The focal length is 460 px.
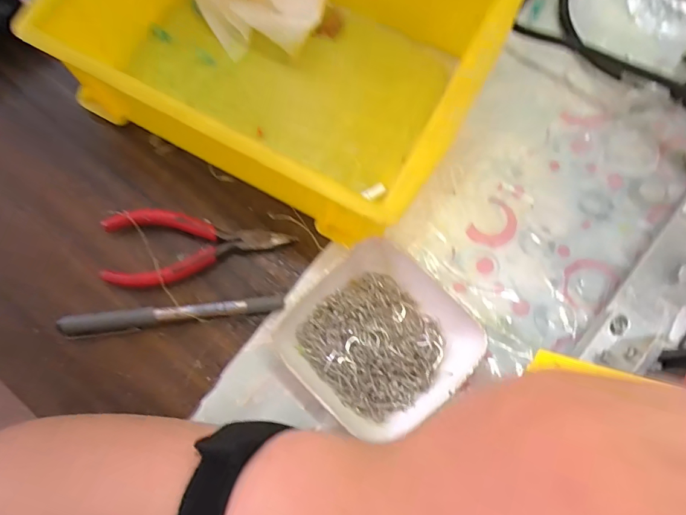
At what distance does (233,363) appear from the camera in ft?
0.899

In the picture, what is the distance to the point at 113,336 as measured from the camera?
10.61 inches

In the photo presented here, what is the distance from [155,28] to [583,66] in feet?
1.008

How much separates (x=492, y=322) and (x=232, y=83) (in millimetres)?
238

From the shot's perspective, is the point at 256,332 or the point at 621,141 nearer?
the point at 256,332

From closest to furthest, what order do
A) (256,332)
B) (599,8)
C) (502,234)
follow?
(256,332)
(502,234)
(599,8)

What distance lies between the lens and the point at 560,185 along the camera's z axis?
324mm

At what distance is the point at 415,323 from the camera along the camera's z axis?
11.08 inches

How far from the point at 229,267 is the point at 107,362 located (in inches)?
3.75

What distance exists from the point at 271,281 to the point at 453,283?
0.380 ft

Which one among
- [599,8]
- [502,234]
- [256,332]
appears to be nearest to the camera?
[256,332]

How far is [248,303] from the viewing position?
27.8 cm

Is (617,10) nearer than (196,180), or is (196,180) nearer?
(196,180)

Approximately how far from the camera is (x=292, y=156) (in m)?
0.311

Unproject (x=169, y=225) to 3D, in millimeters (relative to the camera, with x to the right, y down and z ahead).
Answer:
(-111, -20, 283)

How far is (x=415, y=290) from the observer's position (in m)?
0.286

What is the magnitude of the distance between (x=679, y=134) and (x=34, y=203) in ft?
1.444

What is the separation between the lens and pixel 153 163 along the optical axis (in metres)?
0.306

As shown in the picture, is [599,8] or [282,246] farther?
[599,8]

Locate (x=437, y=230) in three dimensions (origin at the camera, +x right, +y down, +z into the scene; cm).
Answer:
(6.0, -1.7, 30.8)

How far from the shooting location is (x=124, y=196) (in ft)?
0.977

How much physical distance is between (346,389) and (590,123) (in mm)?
246

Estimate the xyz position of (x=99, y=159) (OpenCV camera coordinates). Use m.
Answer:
(-0.167, -0.067, 0.300)
